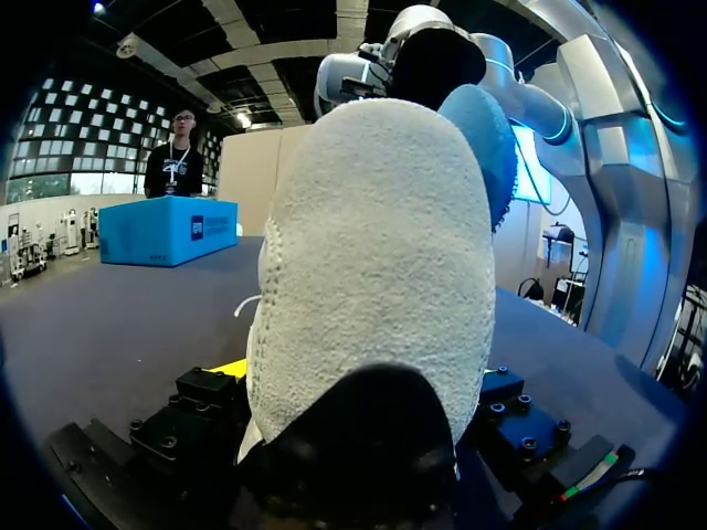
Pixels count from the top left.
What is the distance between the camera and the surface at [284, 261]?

around 5.4 cm

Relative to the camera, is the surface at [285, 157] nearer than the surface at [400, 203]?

no

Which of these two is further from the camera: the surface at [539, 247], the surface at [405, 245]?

the surface at [539, 247]

